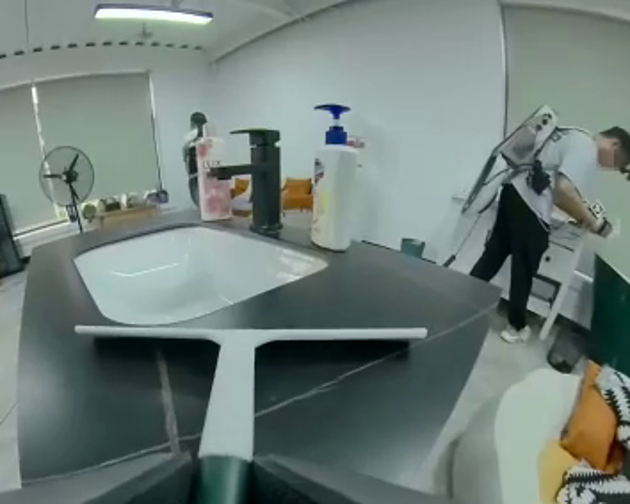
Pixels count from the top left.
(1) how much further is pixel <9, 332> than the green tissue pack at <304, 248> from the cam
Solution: This image doesn't seem to have a green tissue pack in it.
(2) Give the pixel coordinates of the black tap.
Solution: <260, 178>
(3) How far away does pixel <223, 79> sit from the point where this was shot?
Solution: 3953 millimetres.
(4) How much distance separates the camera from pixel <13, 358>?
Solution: 841 millimetres.
